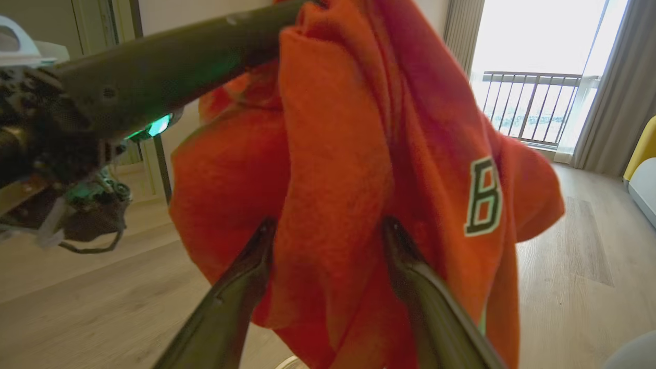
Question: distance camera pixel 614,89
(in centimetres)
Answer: roughly 226.8 centimetres

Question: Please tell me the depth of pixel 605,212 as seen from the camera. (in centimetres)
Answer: roughly 154.2 centimetres

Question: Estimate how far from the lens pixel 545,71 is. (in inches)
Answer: roughly 107.4 inches

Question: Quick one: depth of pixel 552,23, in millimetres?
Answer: roughly 2591 millimetres

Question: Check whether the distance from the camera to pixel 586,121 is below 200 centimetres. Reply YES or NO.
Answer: NO

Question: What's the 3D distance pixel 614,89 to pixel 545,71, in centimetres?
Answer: roughly 65.3 centimetres

